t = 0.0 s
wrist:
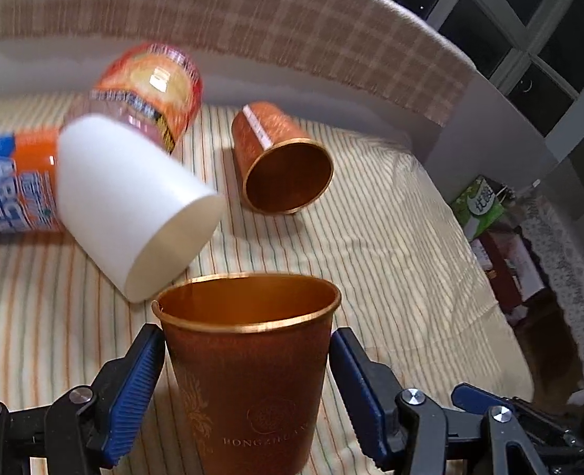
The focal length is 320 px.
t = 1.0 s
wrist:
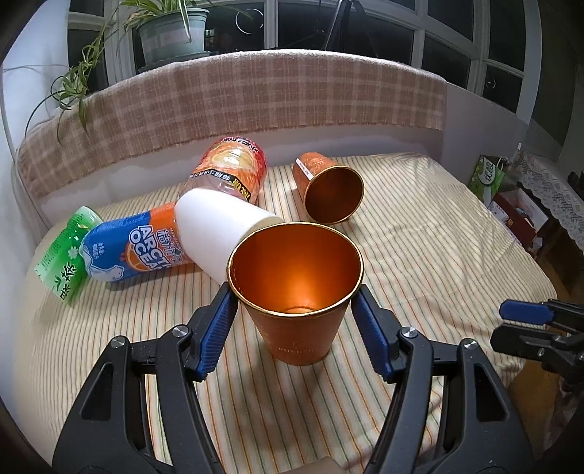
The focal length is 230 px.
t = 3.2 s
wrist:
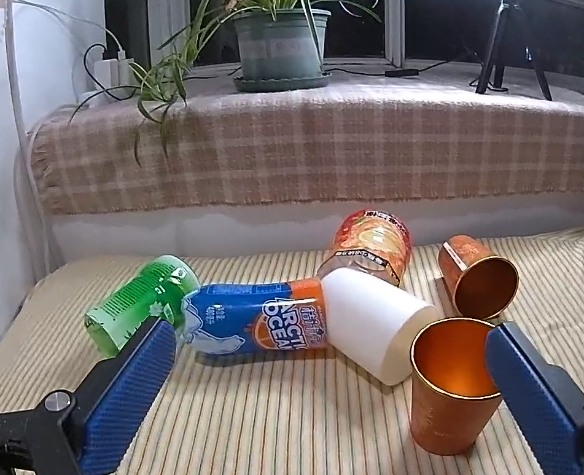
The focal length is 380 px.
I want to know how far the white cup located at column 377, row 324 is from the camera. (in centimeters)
26.9 cm
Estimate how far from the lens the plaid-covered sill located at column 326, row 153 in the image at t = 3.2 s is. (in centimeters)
44.8 cm
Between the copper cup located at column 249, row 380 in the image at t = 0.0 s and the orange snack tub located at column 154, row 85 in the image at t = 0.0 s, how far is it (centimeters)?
18.1 cm
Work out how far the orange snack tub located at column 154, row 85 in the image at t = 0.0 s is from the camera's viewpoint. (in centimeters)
17.8 cm
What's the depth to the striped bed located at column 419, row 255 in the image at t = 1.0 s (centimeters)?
22.4 cm
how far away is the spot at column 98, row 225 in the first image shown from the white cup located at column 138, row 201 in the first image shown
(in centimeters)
2.6 cm
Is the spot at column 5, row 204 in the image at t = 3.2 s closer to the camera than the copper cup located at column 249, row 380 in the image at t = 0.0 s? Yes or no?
No
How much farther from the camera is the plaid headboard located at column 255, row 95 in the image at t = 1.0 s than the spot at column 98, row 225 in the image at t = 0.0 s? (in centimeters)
15.4 cm
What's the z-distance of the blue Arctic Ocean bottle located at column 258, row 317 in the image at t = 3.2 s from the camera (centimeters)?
30.6 cm
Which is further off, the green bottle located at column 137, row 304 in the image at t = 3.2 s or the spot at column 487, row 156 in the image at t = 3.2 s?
The spot at column 487, row 156 in the image at t = 3.2 s
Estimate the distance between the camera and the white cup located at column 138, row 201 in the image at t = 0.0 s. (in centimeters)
13.1 cm
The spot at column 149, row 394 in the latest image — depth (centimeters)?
8.7 cm
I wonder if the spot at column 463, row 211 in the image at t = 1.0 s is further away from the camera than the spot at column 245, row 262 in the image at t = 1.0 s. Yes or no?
Yes
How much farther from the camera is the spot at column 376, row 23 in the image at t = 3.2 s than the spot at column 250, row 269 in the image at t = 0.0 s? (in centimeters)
81.3 cm
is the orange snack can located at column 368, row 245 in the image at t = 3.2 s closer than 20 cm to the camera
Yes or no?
No
